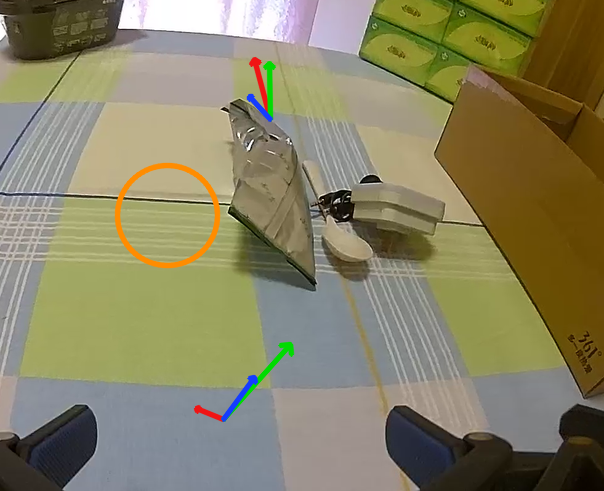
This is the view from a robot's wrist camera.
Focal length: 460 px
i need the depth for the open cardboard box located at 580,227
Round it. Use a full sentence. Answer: Relative to the camera, the open cardboard box located at 580,227 sits at a depth of 0.33 m.
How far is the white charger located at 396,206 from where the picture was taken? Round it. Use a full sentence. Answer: From the viewpoint of this photo, the white charger located at 396,206 is 0.34 m away.
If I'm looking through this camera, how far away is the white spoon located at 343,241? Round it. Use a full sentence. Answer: The camera's distance to the white spoon located at 343,241 comes out to 0.35 m.
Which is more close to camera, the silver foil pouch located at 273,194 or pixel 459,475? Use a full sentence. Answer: Weighing the silver foil pouch located at 273,194 against pixel 459,475 for camera distance, the nearer is pixel 459,475.
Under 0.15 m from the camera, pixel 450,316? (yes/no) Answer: no
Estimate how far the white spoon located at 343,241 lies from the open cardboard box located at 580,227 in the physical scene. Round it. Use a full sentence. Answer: In the real scene, the open cardboard box located at 580,227 and the white spoon located at 343,241 are separated by 0.20 m, point to point.
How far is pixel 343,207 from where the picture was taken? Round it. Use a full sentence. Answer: Pixel 343,207 has a depth from the camera of 0.39 m.
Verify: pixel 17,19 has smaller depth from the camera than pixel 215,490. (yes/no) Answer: no
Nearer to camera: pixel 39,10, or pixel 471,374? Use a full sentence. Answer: Between pixel 39,10 and pixel 471,374, the lens is nearest to pixel 471,374.
